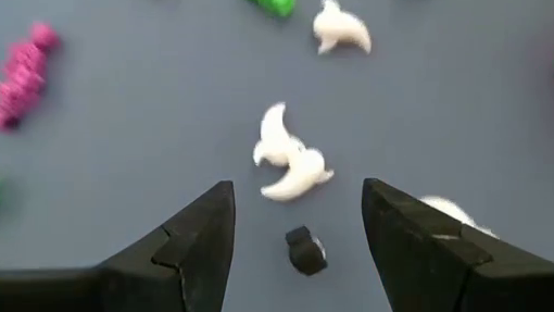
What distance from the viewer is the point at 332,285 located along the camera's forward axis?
0.16 m

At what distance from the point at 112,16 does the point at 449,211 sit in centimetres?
20.2

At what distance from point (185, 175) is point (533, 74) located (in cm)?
18.0

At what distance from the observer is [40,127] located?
182 millimetres

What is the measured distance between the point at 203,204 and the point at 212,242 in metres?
0.01

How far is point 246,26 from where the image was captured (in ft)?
0.62

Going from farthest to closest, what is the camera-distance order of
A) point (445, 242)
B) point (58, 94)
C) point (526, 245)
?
point (58, 94)
point (526, 245)
point (445, 242)

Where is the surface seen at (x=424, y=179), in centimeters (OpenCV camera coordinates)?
(6.9, 1.1, 16.9)

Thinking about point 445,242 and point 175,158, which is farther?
point 175,158

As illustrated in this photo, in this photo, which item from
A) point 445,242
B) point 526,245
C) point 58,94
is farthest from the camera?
point 58,94

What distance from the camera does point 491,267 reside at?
0.198 ft

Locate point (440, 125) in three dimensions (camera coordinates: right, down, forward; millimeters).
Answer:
(79, -15, 174)

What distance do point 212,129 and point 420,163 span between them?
0.336 ft

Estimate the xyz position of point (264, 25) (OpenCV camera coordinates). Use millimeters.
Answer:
(-7, -71, 189)

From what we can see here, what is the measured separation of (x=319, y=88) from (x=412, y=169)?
59 millimetres

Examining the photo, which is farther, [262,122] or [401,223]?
[262,122]

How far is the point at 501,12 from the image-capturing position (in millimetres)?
185

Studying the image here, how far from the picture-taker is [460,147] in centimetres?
17.1

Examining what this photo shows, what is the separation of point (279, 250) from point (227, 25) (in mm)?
120

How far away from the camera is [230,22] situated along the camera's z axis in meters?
0.19

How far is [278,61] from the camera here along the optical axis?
0.18m

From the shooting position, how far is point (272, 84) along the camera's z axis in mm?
182

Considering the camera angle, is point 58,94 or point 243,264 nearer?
point 243,264
